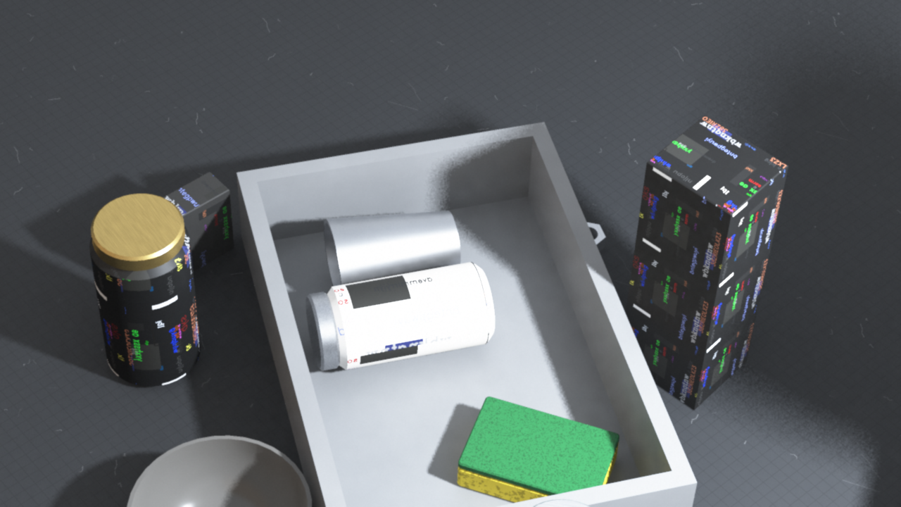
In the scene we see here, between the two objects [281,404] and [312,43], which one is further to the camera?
[312,43]

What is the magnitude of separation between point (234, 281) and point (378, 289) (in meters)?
0.153

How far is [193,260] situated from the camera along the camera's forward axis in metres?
1.618

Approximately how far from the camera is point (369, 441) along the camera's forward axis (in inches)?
59.53

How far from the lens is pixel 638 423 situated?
1476 mm

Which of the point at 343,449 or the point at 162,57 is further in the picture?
the point at 162,57

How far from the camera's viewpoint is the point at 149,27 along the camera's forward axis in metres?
1.832

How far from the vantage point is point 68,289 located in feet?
5.289

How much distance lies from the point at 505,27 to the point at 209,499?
59.4 centimetres

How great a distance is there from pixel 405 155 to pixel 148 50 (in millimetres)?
324

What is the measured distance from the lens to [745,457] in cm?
151.5

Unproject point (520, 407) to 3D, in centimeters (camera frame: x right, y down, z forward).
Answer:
(5.3, 11.7, 150.2)

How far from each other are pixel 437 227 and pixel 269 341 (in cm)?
16.2

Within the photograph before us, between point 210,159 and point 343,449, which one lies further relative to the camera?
point 210,159

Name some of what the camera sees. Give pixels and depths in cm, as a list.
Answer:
- cup [389, 245]: 157.1 cm
- box [702, 257]: 143.0 cm

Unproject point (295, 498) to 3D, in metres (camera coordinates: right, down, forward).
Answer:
(-0.112, 0.178, 1.438)

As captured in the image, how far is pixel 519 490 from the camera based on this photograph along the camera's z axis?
1.462 m

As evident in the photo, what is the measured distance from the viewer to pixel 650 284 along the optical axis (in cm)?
149.3
